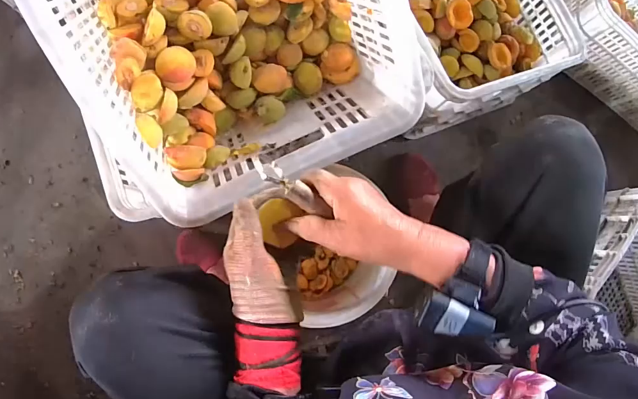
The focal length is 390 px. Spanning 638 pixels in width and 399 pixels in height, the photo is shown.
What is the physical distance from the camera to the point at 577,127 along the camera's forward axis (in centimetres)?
36.9

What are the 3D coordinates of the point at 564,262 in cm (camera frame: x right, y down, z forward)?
(28.2, 6.9, 37.8)

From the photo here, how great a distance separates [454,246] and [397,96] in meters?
0.253

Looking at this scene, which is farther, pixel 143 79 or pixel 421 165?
pixel 421 165

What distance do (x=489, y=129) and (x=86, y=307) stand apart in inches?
34.02

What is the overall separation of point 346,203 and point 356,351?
0.553 ft

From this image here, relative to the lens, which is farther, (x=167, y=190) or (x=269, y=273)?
(x=167, y=190)

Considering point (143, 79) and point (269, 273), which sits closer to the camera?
point (269, 273)

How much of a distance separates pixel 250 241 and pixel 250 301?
5.5cm

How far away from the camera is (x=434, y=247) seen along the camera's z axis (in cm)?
32.6

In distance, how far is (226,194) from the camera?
1.590 ft

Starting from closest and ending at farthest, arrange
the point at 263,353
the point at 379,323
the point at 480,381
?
the point at 480,381 → the point at 263,353 → the point at 379,323

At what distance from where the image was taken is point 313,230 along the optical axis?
1.183ft

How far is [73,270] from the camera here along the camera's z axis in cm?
75.4

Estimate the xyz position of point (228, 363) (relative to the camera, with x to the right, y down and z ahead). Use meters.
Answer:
(-0.087, 0.167, 0.368)

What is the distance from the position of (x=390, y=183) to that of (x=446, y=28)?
0.337m

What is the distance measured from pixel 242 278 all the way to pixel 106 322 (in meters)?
0.133

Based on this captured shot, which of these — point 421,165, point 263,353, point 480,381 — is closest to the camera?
point 480,381

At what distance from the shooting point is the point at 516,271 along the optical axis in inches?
12.40

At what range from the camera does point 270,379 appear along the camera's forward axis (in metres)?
0.341

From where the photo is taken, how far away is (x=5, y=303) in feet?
2.338

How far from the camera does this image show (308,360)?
1.364 feet

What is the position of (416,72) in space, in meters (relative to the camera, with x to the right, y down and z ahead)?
(0.121, -0.151, 0.450)
